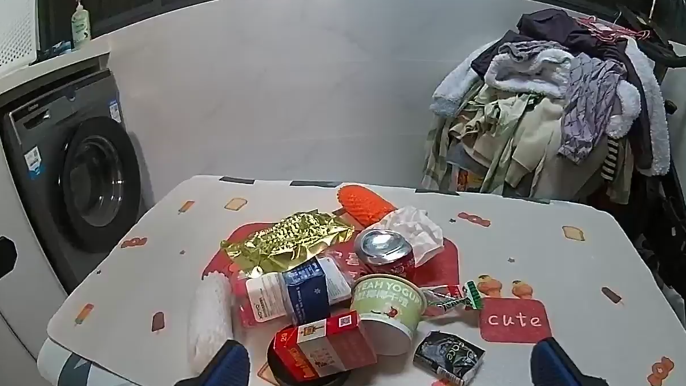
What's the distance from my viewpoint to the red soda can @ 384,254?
366 millimetres
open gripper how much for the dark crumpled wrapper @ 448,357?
68 millimetres
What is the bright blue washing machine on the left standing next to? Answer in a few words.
The machine is dark grey, beside a wall.
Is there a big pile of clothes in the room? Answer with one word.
Yes
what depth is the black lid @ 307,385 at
323 millimetres
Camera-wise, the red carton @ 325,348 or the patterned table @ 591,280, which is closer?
The red carton
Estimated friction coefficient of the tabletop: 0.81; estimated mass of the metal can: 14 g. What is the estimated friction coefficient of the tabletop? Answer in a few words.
0.81
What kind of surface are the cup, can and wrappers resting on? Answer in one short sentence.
They are on a white table decorated with small colourful pictures.
